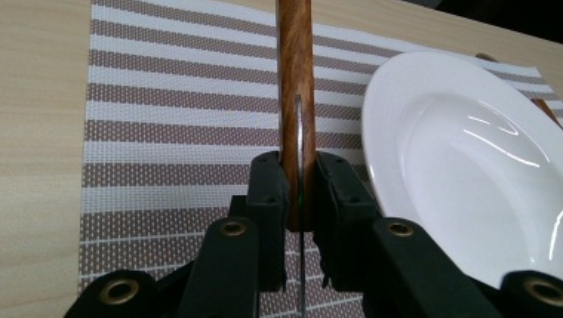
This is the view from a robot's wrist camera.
- Tell me the distance between the camera and the spot at <70, 234>.
- 11.9 cm
- Let me know the depth of the spot at <194, 92>.
- 17.6 cm
- Would the wooden handle near <295, 62> be more than 13 cm from the camera in this shot?
- no
- the plate near <477, 164> or the spot at <168, 51> nearer to camera
- the spot at <168, 51>
- How far does the camera sit from the spot at <177, 207>?
- 14.0 cm
- Let me know the depth of the spot at <126, 228>.
- 12.8 cm
- Figure out whether the spot at <83, 86> or the spot at <197, 51> is nearer the camera.
- the spot at <83, 86>
- What's the as-the-crow-flies distance from the wooden handle near <295, 62> to the plate near <477, 164>?
- 19.0 cm
